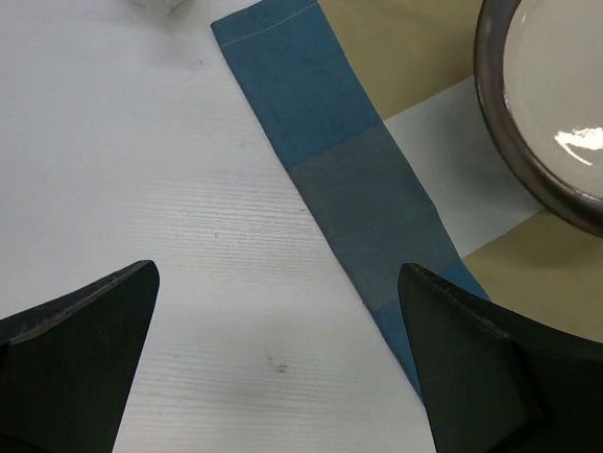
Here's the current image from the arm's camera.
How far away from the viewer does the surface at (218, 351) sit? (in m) 0.321
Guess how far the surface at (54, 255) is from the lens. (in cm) 31.8
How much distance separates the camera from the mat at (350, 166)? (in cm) 35.0
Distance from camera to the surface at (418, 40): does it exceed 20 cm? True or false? true
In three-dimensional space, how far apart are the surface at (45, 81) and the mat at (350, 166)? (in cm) 26.9
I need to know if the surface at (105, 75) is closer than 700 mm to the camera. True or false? true
